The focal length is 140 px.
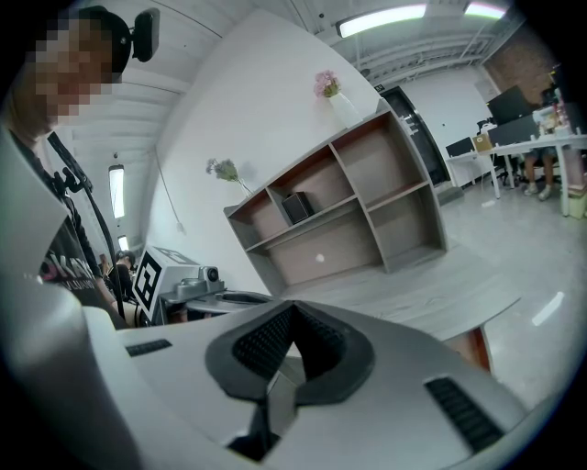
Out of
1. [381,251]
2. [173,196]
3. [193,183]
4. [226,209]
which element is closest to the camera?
[381,251]

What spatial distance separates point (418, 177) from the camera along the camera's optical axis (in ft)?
1.155

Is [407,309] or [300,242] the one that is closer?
[407,309]

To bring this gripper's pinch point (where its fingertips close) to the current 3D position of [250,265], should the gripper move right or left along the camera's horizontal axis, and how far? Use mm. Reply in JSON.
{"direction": "left", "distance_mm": 282}

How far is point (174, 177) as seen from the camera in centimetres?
102.4

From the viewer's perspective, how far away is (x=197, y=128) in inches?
29.43

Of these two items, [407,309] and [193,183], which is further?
[193,183]

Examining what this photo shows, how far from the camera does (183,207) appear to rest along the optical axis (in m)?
1.067

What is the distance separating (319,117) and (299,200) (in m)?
0.367

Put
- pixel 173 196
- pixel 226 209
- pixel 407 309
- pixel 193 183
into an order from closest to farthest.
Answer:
1. pixel 407 309
2. pixel 226 209
3. pixel 193 183
4. pixel 173 196

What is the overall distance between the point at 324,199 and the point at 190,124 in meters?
1.217

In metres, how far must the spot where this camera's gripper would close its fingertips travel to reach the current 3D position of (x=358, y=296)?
0.415

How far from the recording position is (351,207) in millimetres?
500

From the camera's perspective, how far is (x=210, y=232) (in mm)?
978

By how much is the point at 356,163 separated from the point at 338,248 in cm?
35.0

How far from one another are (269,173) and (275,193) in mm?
177

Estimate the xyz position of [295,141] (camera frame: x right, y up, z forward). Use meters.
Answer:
(0.003, 0.408, 0.537)

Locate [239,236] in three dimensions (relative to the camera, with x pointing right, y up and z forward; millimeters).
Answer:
(-269, 1, 655)

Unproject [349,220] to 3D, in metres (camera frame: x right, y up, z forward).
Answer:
(0.221, 0.063, 0.541)

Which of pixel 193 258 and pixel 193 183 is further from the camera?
pixel 193 258

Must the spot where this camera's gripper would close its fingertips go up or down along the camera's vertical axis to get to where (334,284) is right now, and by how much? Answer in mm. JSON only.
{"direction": "down", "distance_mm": 149}

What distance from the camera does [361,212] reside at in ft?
1.680

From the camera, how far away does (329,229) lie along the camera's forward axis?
585mm

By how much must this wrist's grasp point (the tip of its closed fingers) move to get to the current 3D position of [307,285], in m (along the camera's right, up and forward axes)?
(0.069, -0.190, 0.560)

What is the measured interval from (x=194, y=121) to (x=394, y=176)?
1.336 m

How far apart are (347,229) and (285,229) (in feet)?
0.825

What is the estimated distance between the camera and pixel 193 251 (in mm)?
1195
